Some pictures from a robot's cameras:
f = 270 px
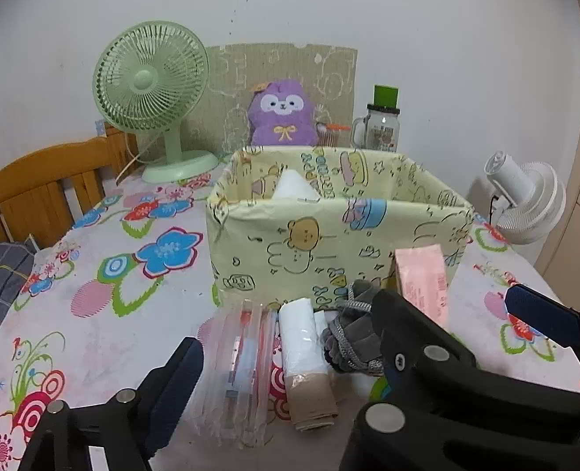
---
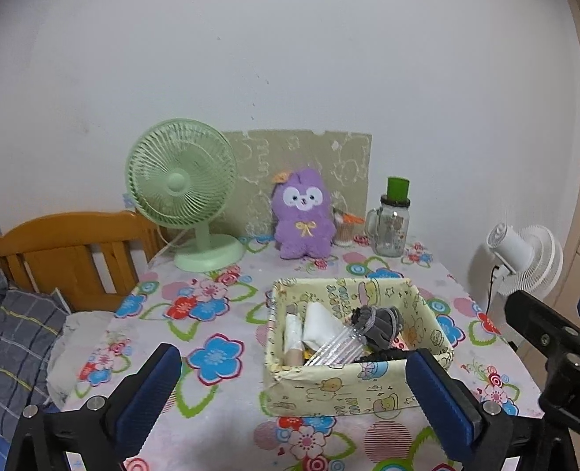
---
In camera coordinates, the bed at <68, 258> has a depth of 68.6 cm.
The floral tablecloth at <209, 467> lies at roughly 19.4 cm from the camera.
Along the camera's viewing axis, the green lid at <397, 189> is 57.2 cm out.
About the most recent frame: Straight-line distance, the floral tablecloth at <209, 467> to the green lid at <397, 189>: 60.6 cm.
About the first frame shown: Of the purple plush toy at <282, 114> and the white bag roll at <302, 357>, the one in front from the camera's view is the white bag roll.
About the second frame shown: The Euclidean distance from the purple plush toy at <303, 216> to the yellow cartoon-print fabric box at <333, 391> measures 42.2 cm.
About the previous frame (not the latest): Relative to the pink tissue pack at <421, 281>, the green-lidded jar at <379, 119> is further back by 34.1 cm.
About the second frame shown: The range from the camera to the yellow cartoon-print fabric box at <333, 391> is 22.6 cm.
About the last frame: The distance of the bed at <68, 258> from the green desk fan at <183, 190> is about 61.7 cm.
